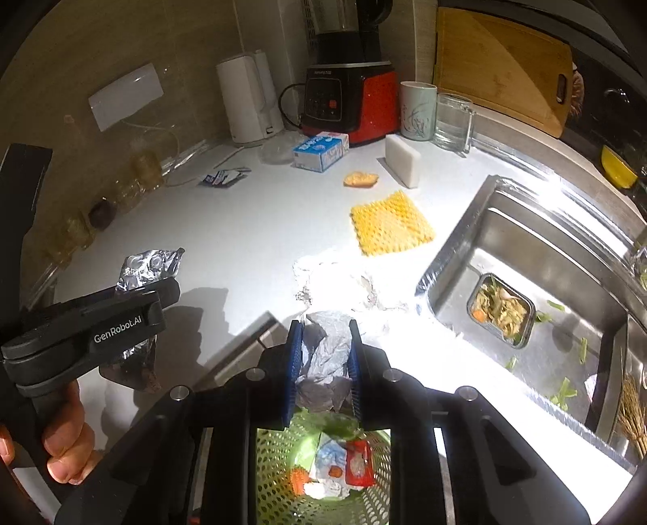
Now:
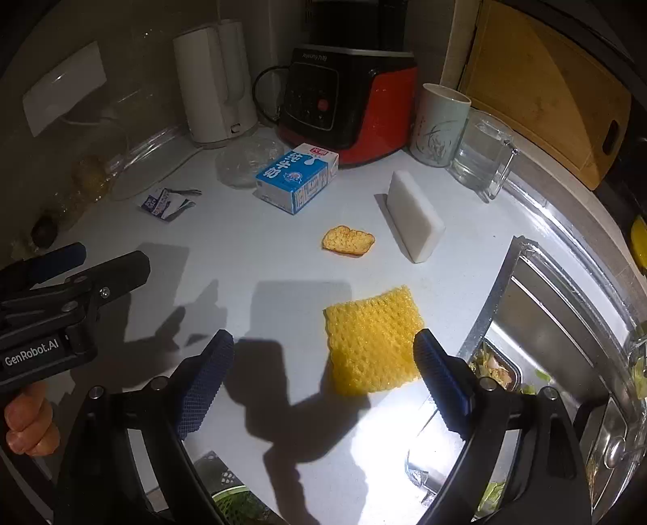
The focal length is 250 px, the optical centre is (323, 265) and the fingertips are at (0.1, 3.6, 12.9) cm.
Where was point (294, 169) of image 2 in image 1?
[319, 144]
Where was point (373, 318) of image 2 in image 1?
[383, 210]
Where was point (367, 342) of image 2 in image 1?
[381, 222]
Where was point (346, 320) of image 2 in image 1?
[365, 212]
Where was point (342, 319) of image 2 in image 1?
[362, 212]
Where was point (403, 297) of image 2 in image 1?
[401, 196]
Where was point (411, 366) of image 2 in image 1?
[415, 234]
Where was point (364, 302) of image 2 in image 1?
[376, 202]
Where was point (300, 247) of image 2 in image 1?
[329, 188]
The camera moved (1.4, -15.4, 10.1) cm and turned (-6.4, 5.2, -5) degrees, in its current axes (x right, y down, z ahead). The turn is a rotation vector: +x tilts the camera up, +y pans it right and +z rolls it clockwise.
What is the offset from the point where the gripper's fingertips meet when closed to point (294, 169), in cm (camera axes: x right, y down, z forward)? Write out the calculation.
Match in image 1: (319, 144)
Lens distortion: too large to triangulate
Estimated depth ≈ 30.3 cm
Right of the camera ≈ -3.7 cm
Down from the camera ≈ -12.3 cm
Offset = (right, down, depth) - fingertips = (-3.7, -12.3, 30.3) - (0.1, 3.6, 12.9) = (-3.8, -15.9, 17.4) cm
Between the fingers? no
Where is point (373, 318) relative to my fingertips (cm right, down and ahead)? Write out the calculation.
Match in image 1: (383, 210)
Lens distortion: small
With the camera's turn undone = (383, 210) rotated by (6.4, -5.2, 5) degrees = (367, 186)
Shift in y = 186 - 318 = -132 px
Pixels from centre = 186 - 265 = -79 px
Depth = (focal length · move down - pixels from centre · move ahead) / shift = (250 · (-15.4) - (-79) · 10.1) / (-132) = (-3850 - (-797.9)) / (-132) = -3052.1 / (-132) = 23.1 cm
Right of the camera ≈ 4.8 cm
Down from the camera ≈ 5.0 cm
Offset = (right, down, depth) - fingertips = (4.8, 5.0, 23.1) - (0.1, 3.6, 12.9) = (4.7, 1.4, 10.2) cm
Between the fingers? no
